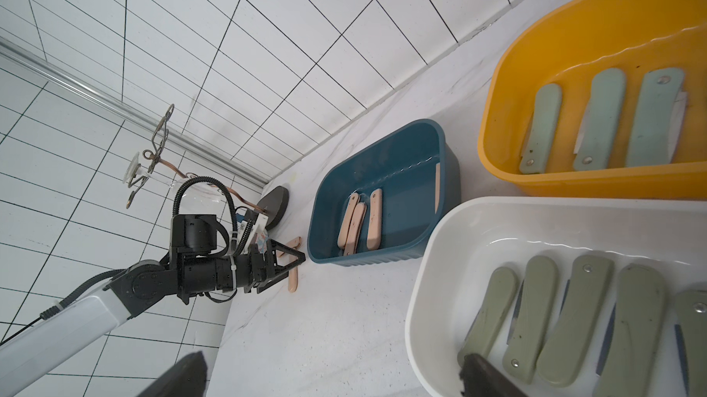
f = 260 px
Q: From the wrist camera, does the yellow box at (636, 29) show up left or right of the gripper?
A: right
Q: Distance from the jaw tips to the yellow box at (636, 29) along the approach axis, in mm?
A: 208 millimetres
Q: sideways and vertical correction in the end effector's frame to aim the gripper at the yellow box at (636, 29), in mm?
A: 260 millimetres right; 124 millimetres up
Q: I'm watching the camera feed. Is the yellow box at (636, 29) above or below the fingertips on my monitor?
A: above
